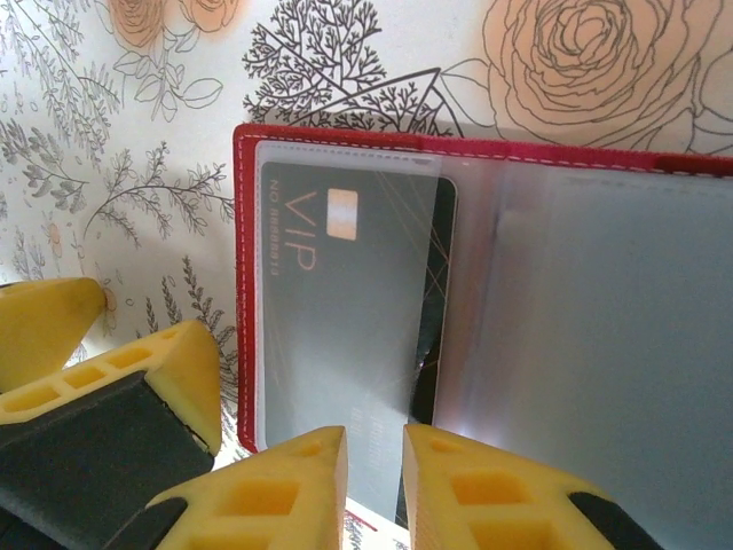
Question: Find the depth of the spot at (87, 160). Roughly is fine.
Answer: about 8 in

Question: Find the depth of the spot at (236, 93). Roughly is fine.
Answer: about 5 in

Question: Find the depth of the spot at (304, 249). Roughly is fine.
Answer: about 4 in

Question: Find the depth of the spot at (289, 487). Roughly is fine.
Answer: about 3 in

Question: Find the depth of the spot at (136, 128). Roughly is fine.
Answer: about 6 in

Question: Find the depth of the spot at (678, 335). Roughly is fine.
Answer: about 3 in

